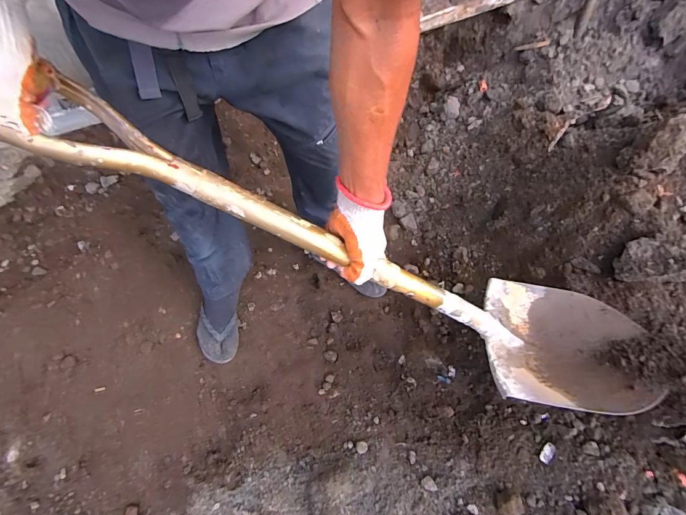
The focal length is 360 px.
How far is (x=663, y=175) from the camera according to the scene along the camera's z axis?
773 millimetres

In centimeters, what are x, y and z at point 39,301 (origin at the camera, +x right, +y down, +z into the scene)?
(-80.4, 11.5, 90.8)

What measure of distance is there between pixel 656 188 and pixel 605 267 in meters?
0.21

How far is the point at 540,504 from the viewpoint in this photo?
72.2cm

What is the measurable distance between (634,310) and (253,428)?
0.81m

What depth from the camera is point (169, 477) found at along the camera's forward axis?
0.77m

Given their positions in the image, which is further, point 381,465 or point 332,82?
point 381,465

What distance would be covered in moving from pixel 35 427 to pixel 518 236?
3.955 feet

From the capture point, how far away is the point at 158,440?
2.598 ft

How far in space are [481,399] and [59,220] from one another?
1.25 metres

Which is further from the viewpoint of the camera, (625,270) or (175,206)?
(625,270)

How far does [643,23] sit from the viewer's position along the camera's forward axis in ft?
3.29

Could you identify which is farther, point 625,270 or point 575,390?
point 625,270

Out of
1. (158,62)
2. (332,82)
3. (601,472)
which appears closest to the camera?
(332,82)

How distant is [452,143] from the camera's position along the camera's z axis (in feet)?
3.72

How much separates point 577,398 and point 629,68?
38.28 inches

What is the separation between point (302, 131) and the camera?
573 millimetres

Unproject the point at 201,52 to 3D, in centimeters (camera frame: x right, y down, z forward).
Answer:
(-18.8, -27.1, 45.4)

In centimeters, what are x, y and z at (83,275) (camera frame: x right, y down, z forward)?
(-71.5, 4.8, 94.9)

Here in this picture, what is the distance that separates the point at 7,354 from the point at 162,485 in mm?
514

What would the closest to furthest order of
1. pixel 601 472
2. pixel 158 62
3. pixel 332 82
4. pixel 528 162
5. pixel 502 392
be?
pixel 332 82 < pixel 158 62 < pixel 502 392 < pixel 601 472 < pixel 528 162

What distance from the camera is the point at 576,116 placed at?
996mm

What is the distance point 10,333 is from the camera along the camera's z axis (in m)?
0.86
